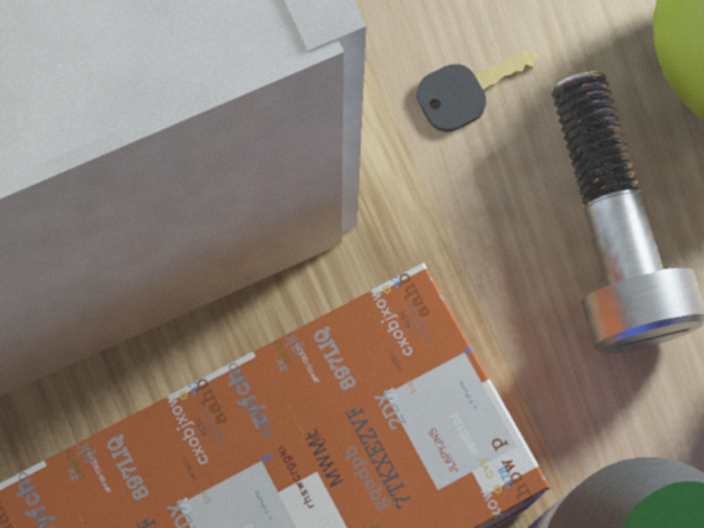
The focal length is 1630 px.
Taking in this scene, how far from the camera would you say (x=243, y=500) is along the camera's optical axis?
1.523 feet

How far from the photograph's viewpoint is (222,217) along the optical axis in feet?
1.51

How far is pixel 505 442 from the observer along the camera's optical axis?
0.47 m

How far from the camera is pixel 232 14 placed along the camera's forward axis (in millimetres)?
385

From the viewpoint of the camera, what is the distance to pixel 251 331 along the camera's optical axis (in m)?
0.54

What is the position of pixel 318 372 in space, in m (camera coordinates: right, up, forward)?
(-0.010, -0.032, 0.474)

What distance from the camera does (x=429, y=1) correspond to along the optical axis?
0.57 metres

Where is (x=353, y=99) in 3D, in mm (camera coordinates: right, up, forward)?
(0, 43, 429)

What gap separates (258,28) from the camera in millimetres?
384

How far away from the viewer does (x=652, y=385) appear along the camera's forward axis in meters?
0.54

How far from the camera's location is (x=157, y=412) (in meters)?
0.47

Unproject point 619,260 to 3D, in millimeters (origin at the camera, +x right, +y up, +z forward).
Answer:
(86, 1, 524)
